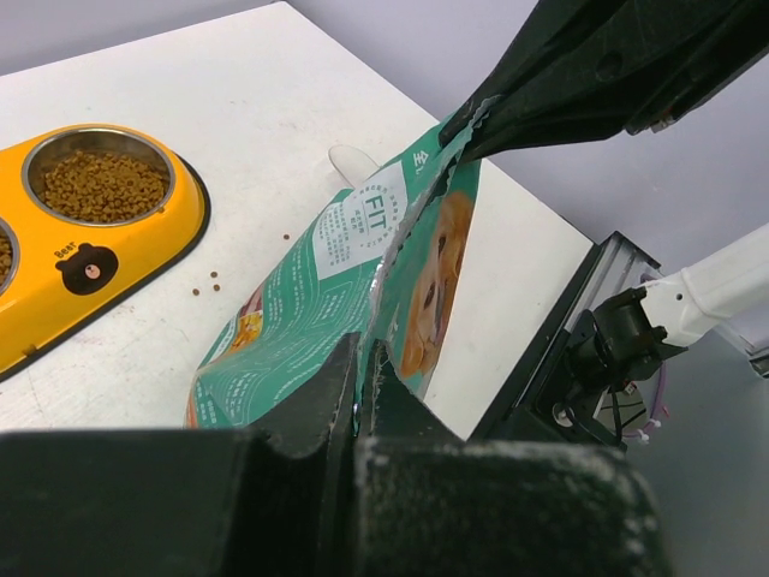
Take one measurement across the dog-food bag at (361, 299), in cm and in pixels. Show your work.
Physical size ~ 11.8 cm
Opposite edges: (295, 244), (435, 362)
Size in the image = sqrt((435 - 295)**2 + (362 - 244)**2) = 183 px
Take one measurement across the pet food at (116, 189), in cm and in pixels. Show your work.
Physical size ~ 11.7 cm
Opposite edges: (45, 182), (163, 194)
Size in the image = sqrt((163 - 45)**2 + (194 - 182)**2) = 119 px
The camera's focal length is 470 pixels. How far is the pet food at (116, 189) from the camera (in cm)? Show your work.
Distance = focal length * physical size / size in the image = 470 * 11.7 / 119 = 46.2 cm
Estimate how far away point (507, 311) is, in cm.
62.9
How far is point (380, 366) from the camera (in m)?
0.12
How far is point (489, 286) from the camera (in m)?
0.64
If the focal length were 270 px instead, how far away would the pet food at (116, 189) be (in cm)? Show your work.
Distance = focal length * physical size / size in the image = 270 * 11.7 / 119 = 26.5 cm
